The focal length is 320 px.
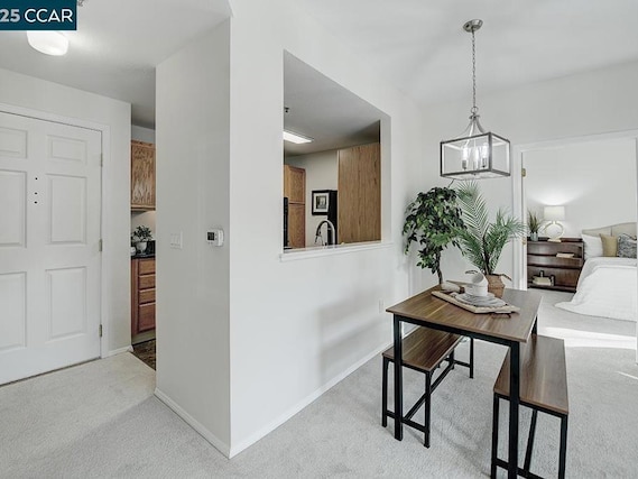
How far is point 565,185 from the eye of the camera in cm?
623

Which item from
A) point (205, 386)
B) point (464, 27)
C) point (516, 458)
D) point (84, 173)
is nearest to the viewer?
point (516, 458)

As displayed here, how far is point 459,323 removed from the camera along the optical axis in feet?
5.51

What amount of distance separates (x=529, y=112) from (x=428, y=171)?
1.09 metres

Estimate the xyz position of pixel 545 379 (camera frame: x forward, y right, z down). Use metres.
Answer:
(1.68, 1.17, 0.72)

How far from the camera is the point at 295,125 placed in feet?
12.0

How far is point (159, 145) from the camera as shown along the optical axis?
2.24 meters

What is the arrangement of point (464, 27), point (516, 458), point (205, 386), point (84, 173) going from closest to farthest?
1. point (516, 458)
2. point (205, 386)
3. point (464, 27)
4. point (84, 173)

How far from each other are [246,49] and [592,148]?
682 cm

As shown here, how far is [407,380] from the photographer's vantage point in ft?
8.29

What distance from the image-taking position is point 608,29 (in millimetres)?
2371

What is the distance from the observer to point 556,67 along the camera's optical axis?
2930 mm

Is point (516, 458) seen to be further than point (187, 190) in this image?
No

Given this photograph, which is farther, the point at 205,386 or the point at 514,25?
the point at 514,25

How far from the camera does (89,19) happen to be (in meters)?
1.76

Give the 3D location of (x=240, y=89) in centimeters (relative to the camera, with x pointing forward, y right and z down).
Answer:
(176, -43, -82)

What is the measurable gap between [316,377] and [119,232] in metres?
2.28

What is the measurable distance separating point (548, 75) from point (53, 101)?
4383mm

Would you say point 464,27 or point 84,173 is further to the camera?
point 84,173

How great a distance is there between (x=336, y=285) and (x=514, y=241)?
6.98 feet

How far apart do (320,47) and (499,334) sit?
7.04ft

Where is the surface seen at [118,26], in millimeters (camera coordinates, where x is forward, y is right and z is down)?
(1819, -1144, -1212)

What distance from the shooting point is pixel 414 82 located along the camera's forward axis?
321 cm
